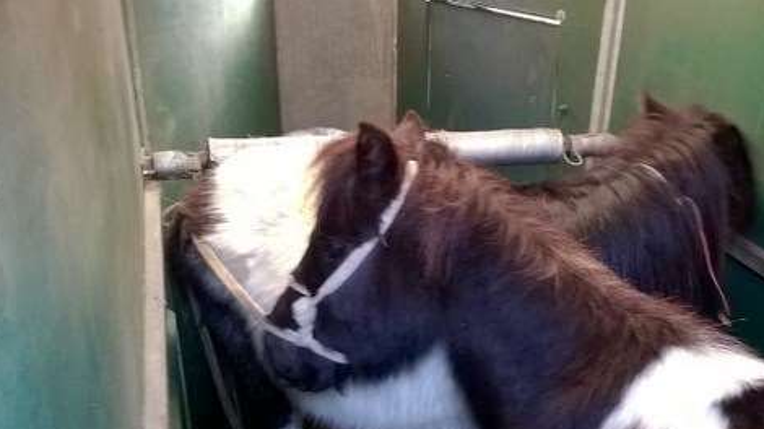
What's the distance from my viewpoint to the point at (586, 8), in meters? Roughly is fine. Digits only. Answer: 3.0
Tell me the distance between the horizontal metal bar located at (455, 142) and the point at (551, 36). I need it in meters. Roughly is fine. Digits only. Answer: 0.8
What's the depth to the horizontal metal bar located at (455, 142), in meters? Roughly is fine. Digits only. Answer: 2.5
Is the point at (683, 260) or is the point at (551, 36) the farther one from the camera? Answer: point at (551, 36)
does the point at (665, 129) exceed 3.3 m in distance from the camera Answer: no
